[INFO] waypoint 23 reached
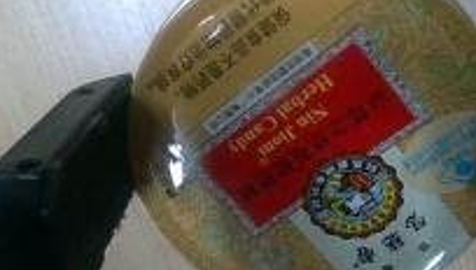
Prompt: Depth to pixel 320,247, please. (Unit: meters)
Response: about 0.091 m

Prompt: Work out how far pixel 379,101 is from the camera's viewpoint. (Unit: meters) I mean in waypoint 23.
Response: about 0.081 m

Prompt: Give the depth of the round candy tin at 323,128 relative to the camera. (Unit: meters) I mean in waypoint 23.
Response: about 0.084 m

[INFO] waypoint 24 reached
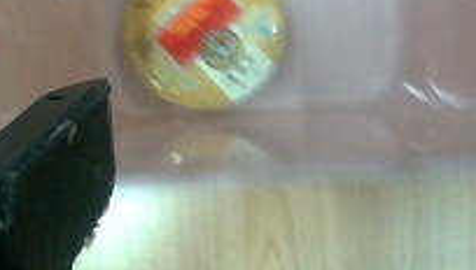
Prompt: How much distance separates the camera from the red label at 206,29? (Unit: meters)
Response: about 0.233 m

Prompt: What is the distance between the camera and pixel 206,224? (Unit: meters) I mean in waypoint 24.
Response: about 0.258 m

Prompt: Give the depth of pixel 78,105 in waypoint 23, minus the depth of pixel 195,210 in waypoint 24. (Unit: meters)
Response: -0.171 m

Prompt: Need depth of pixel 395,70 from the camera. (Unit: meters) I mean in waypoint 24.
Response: about 0.245 m

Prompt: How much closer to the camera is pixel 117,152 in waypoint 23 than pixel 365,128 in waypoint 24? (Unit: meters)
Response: 0.160 m

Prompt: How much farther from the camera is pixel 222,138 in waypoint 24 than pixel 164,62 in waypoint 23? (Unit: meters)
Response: 0.167 m

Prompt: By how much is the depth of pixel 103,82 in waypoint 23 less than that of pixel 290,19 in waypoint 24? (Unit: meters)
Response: 0.148 m

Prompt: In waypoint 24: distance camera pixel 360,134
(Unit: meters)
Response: about 0.250 m

